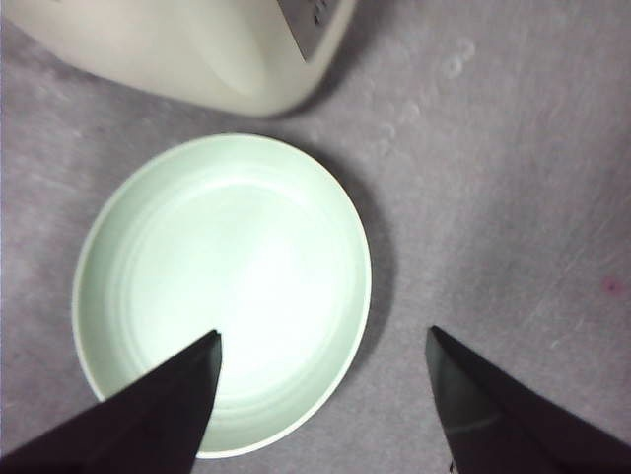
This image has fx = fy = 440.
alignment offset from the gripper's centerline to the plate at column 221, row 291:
6.8 cm left / 7.0 cm down
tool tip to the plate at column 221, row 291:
18.6 cm
